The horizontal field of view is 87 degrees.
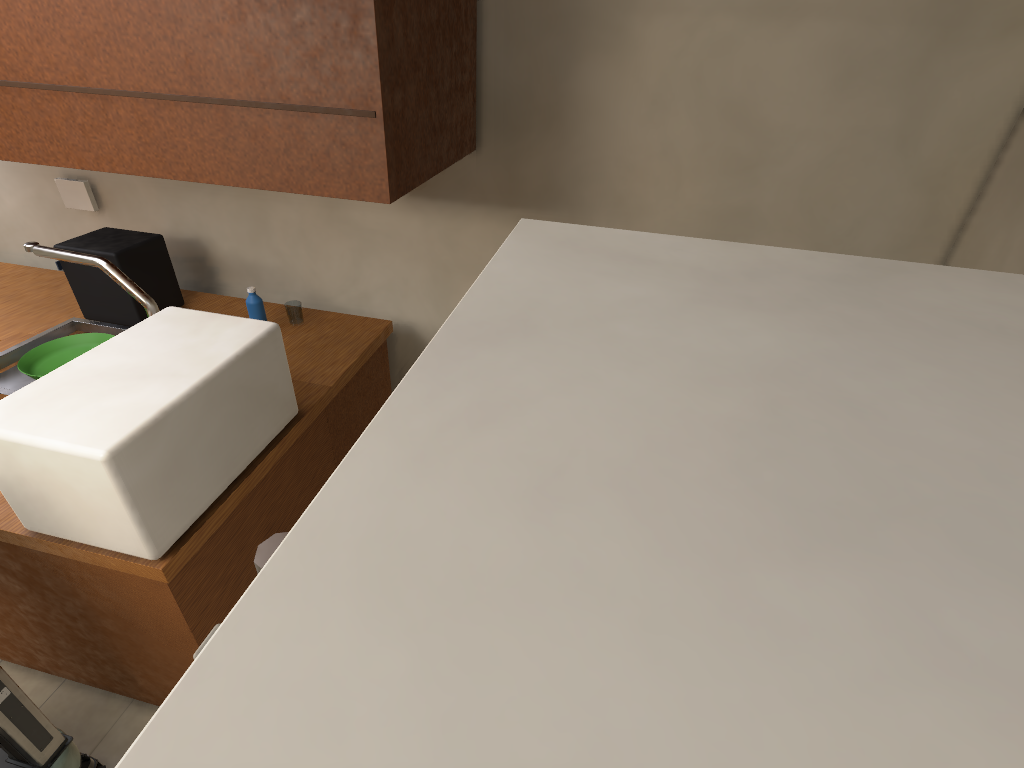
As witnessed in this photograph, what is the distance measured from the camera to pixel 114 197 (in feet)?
9.20

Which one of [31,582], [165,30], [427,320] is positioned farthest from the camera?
[427,320]

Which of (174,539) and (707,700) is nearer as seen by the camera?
(707,700)

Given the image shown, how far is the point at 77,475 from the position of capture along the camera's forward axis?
4.192ft

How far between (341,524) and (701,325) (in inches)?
13.48

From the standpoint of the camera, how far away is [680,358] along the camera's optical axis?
1.371 ft

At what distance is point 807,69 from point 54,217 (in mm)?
3726

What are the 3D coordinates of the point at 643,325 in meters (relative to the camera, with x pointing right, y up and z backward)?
(0.113, 0.050, -0.462)

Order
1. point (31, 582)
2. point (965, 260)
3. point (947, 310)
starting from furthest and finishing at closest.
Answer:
point (965, 260) > point (31, 582) > point (947, 310)

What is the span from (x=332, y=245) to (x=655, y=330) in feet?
8.26

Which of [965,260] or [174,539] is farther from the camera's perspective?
[965,260]

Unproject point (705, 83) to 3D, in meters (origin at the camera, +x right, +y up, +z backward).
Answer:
(0.708, 1.099, -1.963)

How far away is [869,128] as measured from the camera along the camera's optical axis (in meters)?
1.93

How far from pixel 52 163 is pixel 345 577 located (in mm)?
2174

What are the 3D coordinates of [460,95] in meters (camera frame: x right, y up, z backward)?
(-0.188, 1.052, -1.958)

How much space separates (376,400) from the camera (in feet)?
8.70

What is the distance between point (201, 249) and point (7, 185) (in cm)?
115.0

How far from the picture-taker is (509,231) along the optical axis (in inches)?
95.56

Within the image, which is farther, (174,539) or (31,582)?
(31,582)

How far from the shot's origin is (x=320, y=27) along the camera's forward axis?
1.33 m

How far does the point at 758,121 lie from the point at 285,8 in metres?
1.62

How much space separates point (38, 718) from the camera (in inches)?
61.03

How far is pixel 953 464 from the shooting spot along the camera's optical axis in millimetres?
326
